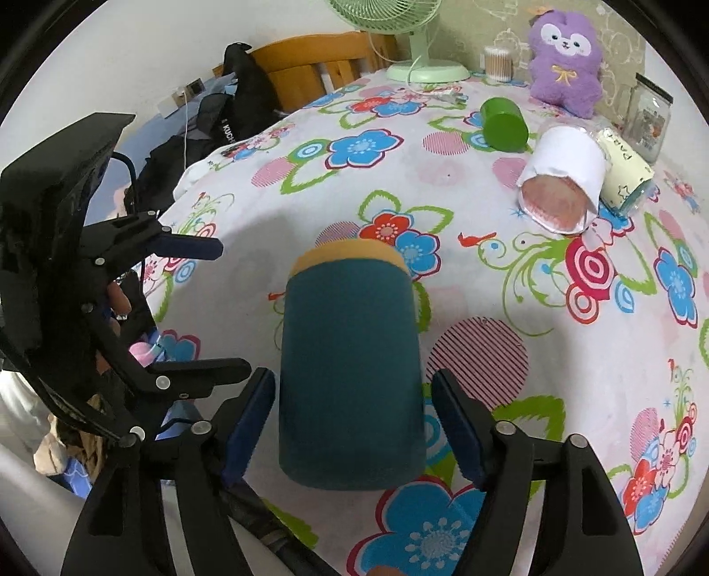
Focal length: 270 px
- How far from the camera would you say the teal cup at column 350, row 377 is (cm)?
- 9.7 cm
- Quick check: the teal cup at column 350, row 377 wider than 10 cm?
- No
